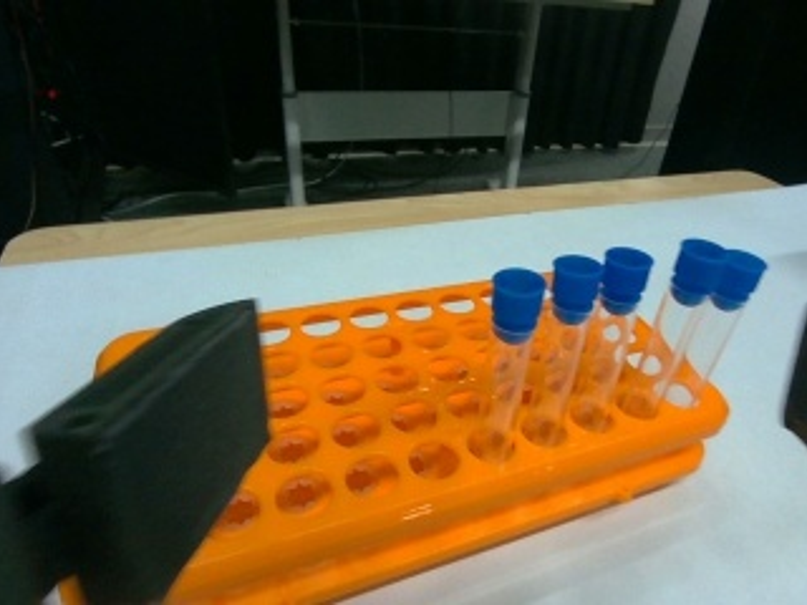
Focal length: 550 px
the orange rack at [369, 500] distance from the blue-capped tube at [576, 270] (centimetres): 10
